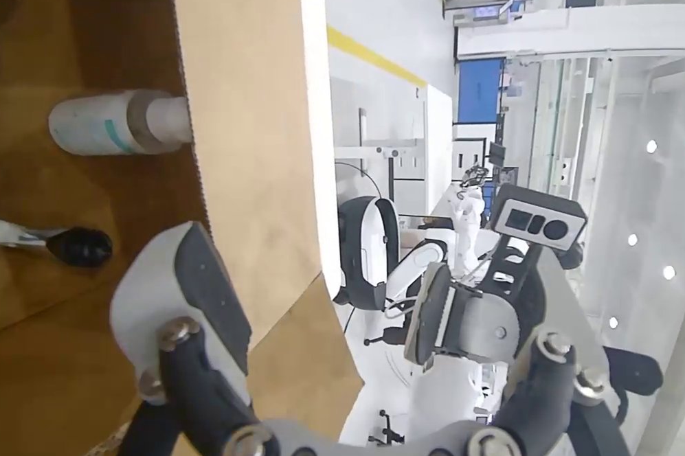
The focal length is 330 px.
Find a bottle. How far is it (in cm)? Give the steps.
Position in the image: (96, 129)
Opposite edges: (119, 90), (121, 155)
Size in the image = √((121 - 119)² + (155 - 90)²) = 65 px
True size ≈ 3.8 cm
Distance from the camera = focal length × true size / size in the image = 330 × 3.8 / 65 = 19.3 cm
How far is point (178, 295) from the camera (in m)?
0.078
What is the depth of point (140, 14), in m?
0.252
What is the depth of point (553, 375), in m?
0.074
